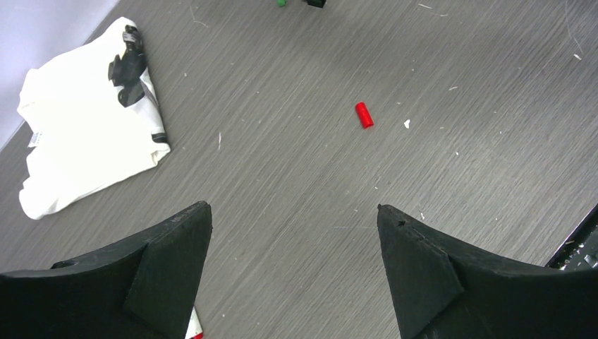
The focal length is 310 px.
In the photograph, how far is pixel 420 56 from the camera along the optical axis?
1.191 feet

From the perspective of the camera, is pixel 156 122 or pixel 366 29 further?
pixel 156 122

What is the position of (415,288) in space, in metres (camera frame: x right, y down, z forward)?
(0.039, 0.039, 0.101)

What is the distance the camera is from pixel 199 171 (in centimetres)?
41.2

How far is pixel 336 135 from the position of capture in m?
0.372

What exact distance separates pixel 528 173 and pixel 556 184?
26 millimetres

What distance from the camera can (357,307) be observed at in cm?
33.0

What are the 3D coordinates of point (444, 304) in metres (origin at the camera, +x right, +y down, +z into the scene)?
(0.039, 0.035, 0.081)

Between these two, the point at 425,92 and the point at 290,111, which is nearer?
the point at 425,92

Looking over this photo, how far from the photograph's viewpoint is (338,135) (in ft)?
1.216

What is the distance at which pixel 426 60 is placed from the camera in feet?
1.183

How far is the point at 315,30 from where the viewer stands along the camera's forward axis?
40.6cm

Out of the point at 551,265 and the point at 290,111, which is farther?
the point at 290,111

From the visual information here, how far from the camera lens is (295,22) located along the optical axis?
416 millimetres

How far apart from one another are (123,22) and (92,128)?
16.8cm

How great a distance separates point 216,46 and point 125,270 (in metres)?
0.430

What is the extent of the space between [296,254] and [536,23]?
0.375 metres

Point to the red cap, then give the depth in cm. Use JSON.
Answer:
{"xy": [364, 115], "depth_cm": 35.9}
